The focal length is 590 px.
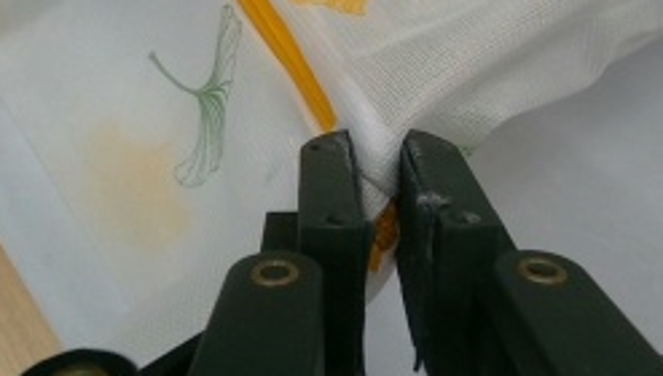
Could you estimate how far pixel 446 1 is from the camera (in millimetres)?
156

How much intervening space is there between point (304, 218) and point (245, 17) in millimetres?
137

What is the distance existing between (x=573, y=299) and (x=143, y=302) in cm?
14.0

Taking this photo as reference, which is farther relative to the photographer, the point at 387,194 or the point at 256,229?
the point at 256,229

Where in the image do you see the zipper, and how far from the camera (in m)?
(275, 14), 0.165 m

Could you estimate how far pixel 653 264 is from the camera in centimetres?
14.8

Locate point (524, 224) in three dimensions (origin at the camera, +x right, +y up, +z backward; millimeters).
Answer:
(53, -10, -159)

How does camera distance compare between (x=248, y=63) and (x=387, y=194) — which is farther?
(x=248, y=63)

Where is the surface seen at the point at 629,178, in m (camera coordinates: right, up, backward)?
(0.081, 0.003, -0.157)

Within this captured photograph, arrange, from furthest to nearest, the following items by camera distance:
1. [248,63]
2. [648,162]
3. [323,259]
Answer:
[248,63] > [648,162] > [323,259]

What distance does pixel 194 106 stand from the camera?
0.642 feet

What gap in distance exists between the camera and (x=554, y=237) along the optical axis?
0.156m

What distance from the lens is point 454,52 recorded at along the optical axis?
123mm

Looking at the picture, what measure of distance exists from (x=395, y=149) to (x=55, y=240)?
0.134 metres

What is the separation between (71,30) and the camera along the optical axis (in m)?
0.223

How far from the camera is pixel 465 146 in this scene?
5.21 inches

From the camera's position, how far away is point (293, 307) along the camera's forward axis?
0.218 ft

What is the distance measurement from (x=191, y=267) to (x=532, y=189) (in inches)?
4.01
